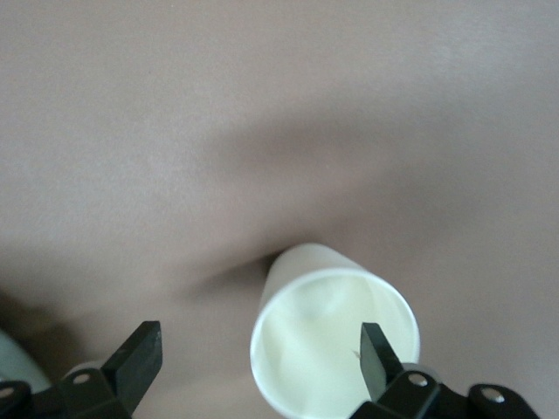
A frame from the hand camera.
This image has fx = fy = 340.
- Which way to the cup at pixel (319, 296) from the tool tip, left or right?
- Looks like right.
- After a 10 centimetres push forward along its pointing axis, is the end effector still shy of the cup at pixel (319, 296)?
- no
